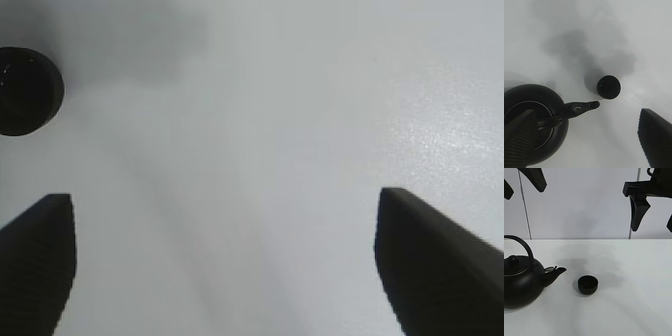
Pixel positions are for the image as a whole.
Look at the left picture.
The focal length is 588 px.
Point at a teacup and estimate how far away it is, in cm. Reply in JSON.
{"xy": [15, 90], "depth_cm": 30.9}
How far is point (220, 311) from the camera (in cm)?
33.1
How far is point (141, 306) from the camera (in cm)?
33.2
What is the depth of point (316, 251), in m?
0.323
